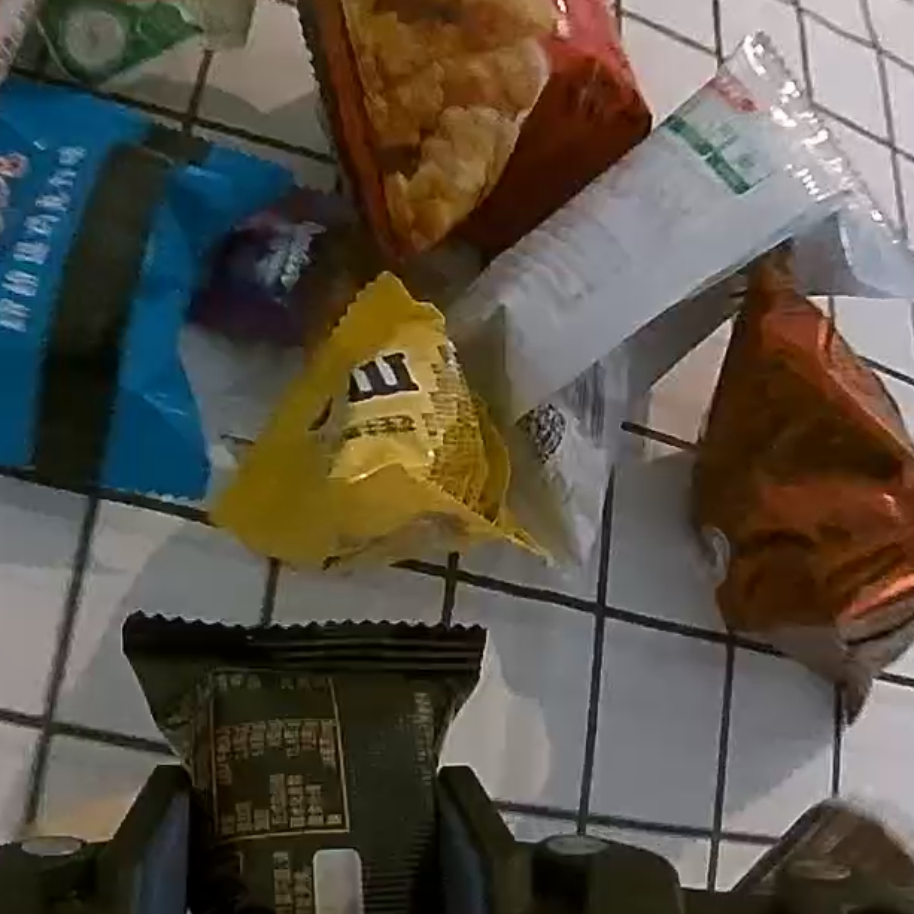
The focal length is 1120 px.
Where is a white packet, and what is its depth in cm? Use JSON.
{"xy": [638, 251], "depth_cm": 20.0}
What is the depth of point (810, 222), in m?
0.207
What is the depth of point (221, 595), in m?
0.213
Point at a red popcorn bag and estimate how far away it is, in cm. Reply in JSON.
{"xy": [445, 42], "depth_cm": 19.5}
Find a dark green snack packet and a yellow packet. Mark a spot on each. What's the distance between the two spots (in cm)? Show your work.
Dark green snack packet: at (310, 802), depth ≈ 13.1 cm
Yellow packet: at (385, 445), depth ≈ 18.6 cm
Difference across the image ≈ 4.8 cm
Depth difference = 18.6 − 13.1 = 5.5 cm
Total distance = √(difference across the image² + depth difference²) = √(4.8² + 5.5²) = 7.3 cm
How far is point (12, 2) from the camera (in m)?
0.197
